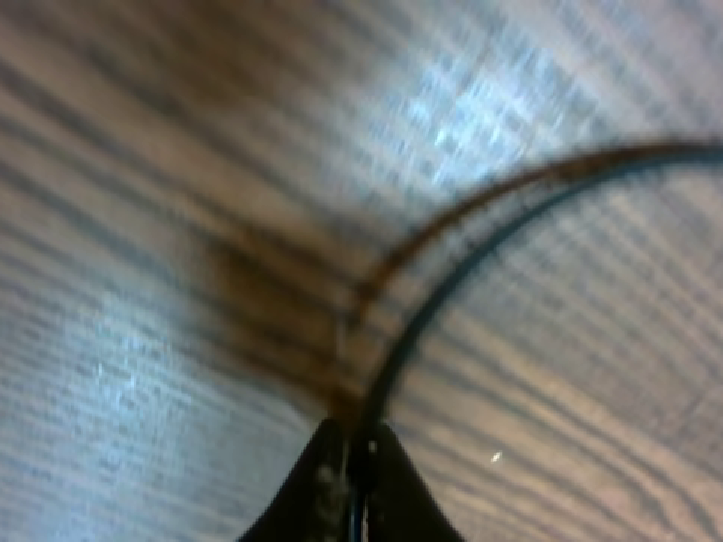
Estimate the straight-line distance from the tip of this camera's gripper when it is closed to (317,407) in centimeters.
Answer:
1.1

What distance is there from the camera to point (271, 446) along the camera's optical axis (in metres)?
0.099

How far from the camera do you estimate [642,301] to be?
9.6 cm

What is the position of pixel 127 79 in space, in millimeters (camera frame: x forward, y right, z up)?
(70, -34, 28)

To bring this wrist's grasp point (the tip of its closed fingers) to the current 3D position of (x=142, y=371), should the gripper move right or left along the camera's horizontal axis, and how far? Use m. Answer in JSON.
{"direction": "left", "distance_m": 0.039}

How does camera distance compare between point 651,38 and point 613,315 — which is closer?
point 651,38

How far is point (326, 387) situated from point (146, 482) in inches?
1.68

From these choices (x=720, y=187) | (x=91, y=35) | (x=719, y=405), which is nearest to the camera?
(x=91, y=35)

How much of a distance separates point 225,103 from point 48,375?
0.059 meters

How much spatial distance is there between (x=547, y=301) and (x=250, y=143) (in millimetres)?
61

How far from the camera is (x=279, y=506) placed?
0.061 m

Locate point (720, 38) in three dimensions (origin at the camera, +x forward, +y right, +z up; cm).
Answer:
(7.7, 5.7, 3.7)

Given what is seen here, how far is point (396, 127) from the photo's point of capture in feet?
0.252

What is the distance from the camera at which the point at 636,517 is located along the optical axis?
0.400 feet

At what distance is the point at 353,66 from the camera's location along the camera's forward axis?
0.073 metres

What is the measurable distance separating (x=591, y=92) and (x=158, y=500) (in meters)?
0.113

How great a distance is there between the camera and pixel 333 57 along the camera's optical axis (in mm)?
72

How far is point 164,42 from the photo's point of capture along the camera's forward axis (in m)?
0.069

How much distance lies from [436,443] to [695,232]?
0.065 metres

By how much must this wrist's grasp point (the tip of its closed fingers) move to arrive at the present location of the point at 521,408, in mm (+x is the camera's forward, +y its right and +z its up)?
(8, 35, 5)

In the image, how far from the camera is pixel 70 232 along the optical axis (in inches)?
3.06

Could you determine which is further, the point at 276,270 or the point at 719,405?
the point at 719,405

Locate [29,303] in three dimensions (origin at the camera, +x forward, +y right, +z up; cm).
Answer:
(8.2, -5.6, -0.5)

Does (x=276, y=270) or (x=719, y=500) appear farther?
(x=719, y=500)

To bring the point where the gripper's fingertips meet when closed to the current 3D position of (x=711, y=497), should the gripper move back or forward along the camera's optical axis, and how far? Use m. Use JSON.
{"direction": "forward", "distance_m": 0.027}

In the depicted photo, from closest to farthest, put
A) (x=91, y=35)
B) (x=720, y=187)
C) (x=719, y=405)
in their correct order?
1. (x=91, y=35)
2. (x=720, y=187)
3. (x=719, y=405)
